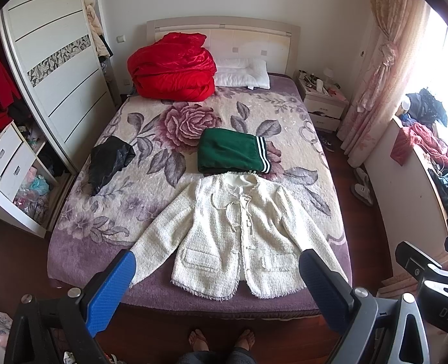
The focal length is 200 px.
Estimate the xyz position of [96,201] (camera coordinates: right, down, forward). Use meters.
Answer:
(-0.613, 0.086, 0.801)

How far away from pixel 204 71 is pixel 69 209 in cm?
115.5

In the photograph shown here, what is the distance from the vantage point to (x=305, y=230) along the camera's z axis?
27.49 inches

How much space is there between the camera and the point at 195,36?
1.07 metres

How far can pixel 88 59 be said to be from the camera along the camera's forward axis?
1.15 meters

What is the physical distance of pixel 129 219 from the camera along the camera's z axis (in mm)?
763

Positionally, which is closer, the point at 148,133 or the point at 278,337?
the point at 278,337

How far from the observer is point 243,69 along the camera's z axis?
1.36 meters

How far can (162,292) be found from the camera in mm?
582

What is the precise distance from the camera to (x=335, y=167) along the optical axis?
4.819 feet

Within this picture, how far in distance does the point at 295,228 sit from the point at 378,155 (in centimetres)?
111.8

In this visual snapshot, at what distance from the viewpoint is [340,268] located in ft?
1.88

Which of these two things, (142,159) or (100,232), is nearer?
(100,232)

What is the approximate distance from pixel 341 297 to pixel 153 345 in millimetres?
1151

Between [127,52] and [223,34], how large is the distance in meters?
0.88

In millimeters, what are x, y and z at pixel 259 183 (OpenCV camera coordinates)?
(150, 4, 809)

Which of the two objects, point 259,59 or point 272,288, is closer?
point 272,288
